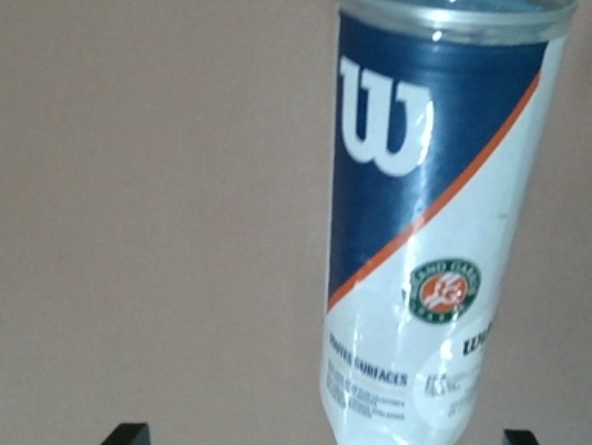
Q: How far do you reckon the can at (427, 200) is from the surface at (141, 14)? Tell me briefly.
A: ~0.151 m
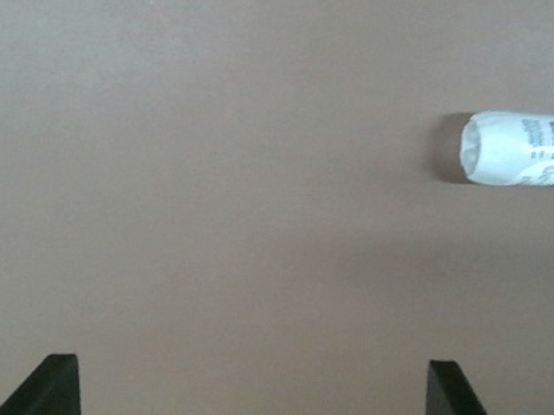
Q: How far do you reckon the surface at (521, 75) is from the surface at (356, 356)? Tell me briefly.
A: ~0.359 m
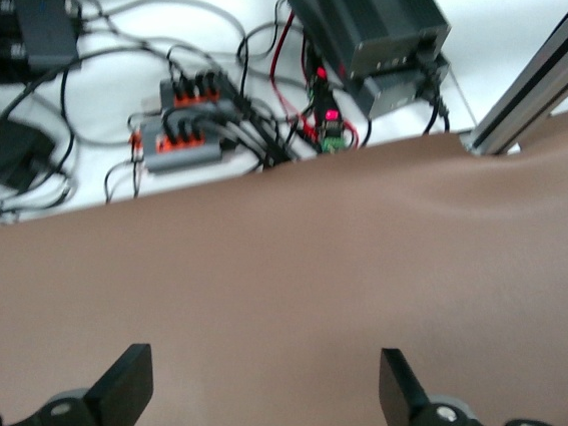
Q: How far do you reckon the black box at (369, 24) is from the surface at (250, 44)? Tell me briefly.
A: ~0.206 m
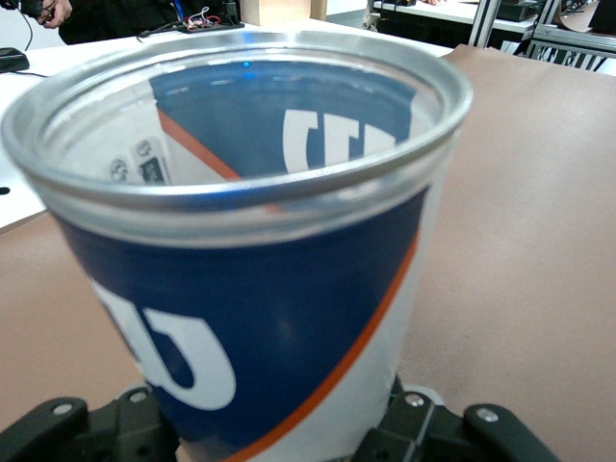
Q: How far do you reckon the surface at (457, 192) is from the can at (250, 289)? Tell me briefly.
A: ~0.427 m
